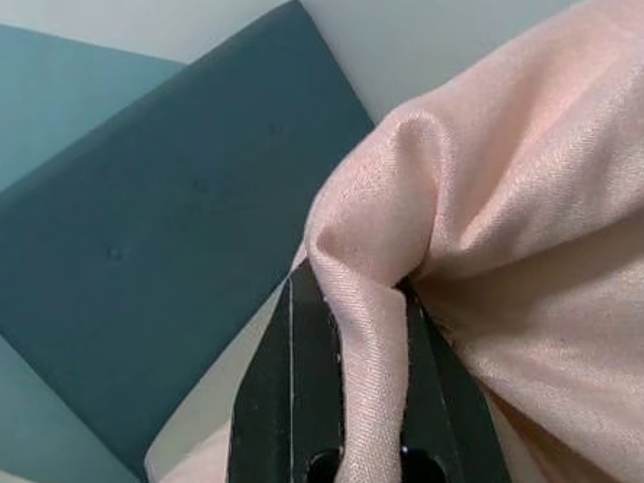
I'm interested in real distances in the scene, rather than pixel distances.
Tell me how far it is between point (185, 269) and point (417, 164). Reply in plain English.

Going straight from point (185, 269) to point (417, 164) covers 87.7 centimetres.

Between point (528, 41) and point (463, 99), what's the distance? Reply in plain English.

Point (463, 99) lies at a distance from point (528, 41) of about 1.7 centimetres.

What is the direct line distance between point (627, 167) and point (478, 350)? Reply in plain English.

Taking depth into account, point (627, 167) and point (478, 350) are 3.8 centimetres apart.

